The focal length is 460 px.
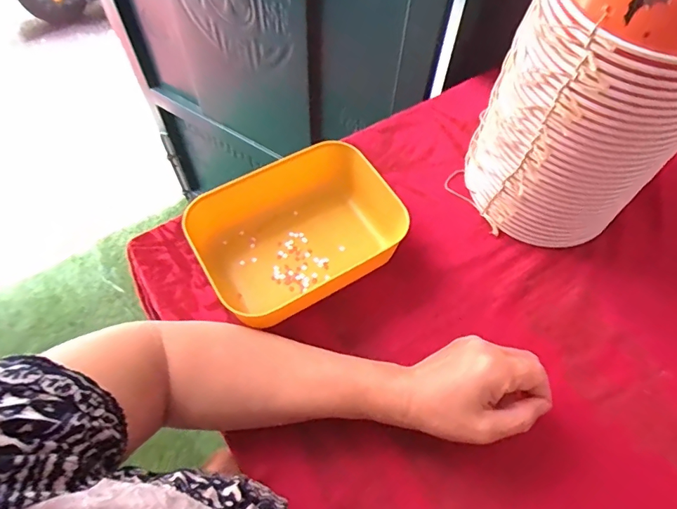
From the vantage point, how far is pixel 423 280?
0.470 m

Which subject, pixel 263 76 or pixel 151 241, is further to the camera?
pixel 263 76

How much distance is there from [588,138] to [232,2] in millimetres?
636

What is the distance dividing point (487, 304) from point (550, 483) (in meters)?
0.165

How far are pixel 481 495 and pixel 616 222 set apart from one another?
0.327 m

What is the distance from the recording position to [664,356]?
0.439 m

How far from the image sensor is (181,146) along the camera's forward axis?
136.3 centimetres

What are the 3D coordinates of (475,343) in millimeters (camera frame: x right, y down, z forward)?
(105, 68, 354)

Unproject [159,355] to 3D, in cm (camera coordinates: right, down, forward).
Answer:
(-13.9, 7.8, 35.8)

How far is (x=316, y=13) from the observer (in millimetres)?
699

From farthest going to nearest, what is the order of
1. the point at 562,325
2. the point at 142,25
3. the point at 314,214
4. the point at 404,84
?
the point at 142,25 → the point at 404,84 → the point at 314,214 → the point at 562,325

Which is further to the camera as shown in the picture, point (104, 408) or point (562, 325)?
point (562, 325)

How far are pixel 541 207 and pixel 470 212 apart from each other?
0.088 meters

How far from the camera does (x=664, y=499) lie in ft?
1.240

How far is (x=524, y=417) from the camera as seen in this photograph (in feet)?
1.117

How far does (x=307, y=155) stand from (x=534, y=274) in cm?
26.6

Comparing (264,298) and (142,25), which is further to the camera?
(142,25)

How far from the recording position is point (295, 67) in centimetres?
83.2

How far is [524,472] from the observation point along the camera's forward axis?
383mm

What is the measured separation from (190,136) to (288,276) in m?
0.972

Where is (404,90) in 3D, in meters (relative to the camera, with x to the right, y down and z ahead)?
(0.098, -0.241, 0.678)

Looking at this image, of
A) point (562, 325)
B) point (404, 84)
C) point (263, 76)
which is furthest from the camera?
point (263, 76)

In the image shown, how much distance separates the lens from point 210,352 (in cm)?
35.5
